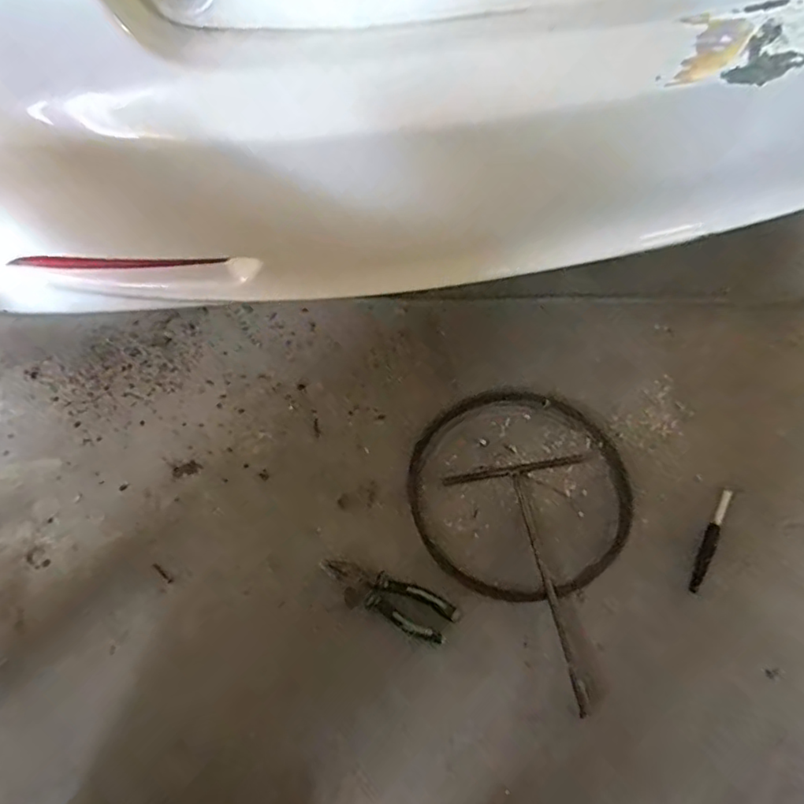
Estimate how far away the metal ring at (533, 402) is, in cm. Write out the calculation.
Opposite edges: (407, 495), (633, 495)
Real size across the line of sight ≈ 30.6 cm
Size in the image = 633 − 407 = 226 px
Focal length ≈ 590 px
Depth = focal length × real size / size in the image = 590 × 30.6 / 226 = 79.9 cm
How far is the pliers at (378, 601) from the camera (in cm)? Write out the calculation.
Opposite edges: (325, 559), (453, 622)
Real size across the line of sight ≈ 17.0 cm
Size in the image = √((453 − 325)² + (622 − 559)²) = 143 px
Depth = focal length × real size / size in the image = 590 × 17.0 / 143 = 70.1 cm
